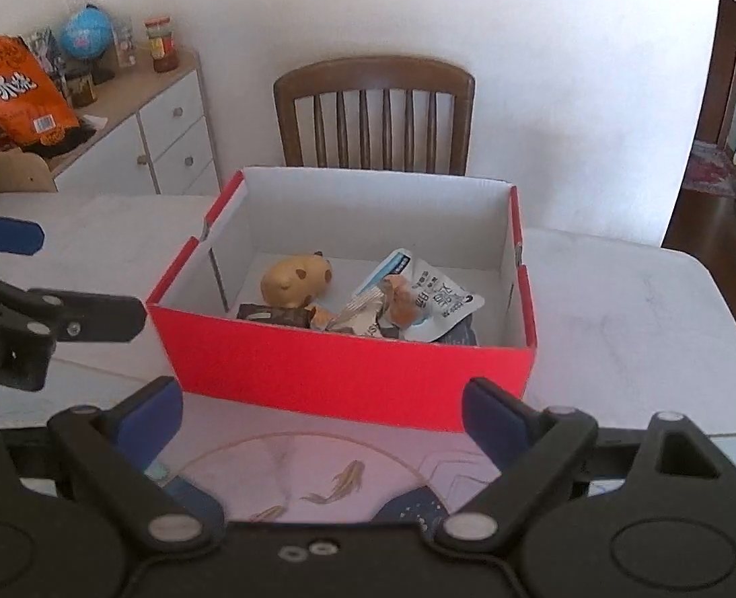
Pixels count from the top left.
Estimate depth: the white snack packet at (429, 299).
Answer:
16.2 in
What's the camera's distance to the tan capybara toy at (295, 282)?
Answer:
18.0 in
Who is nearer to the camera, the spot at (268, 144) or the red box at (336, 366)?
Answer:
the red box at (336, 366)
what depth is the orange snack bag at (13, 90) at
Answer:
24.0 in
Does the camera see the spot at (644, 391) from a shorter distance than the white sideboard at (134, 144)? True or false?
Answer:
true
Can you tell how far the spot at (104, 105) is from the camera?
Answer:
36.4 in
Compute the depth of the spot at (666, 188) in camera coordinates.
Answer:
45.3 in
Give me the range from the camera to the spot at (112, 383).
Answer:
16.5 in
